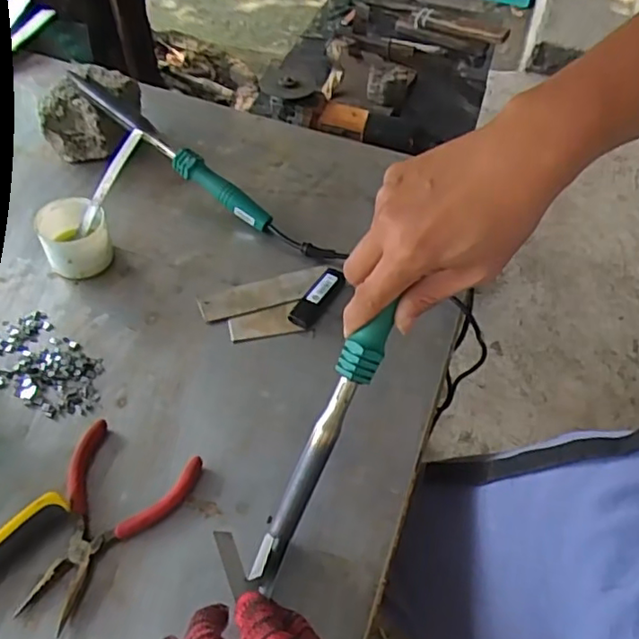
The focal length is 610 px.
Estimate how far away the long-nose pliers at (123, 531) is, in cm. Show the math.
Edge pixels: (202, 463), (56, 629)
Physical span parallel to the image plane ≈ 16.6 cm
Span in pixels = sqrt((202 - 56)^2 + (629 - 463)^2) = 221 px
Depth = focal length * physical span / span in pixels = 610 * 16.6 / 221 = 45.8 cm
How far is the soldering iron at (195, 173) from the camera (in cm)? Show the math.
Edge pixels: (69, 76), (339, 262)
Physical span parallel to the image plane ≈ 36.4 cm
Span in pixels = sqrt((339 - 69)^2 + (262 - 76)^2) = 328 px
Depth = focal length * physical span / span in pixels = 610 * 36.4 / 328 = 67.7 cm
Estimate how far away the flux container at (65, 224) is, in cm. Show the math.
Edge pixels: (73, 197), (73, 280)
Physical span parallel to the image plane ≈ 8.4 cm
Span in pixels = 280 - 197 = 83 px
Depth = focal length * physical span / span in pixels = 610 * 8.4 / 83 = 61.7 cm
